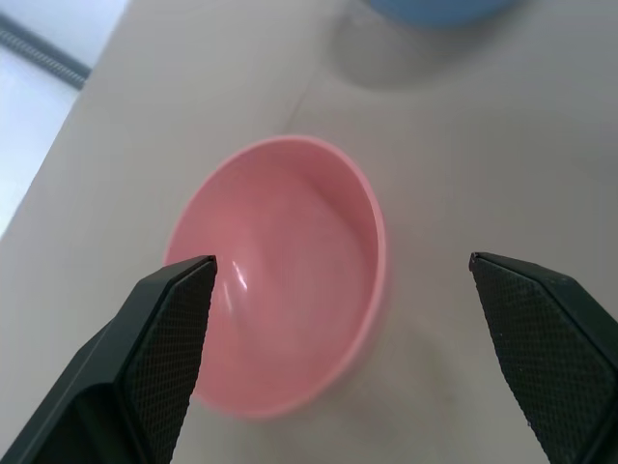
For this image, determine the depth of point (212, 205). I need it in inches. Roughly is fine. I'd estimate 9 in.
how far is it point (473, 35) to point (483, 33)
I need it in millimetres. That's roughly 5 mm.
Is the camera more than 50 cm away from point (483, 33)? No
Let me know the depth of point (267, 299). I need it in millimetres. 233 mm.
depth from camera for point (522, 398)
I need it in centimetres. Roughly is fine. It's 8 cm away.
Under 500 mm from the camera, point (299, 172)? Yes
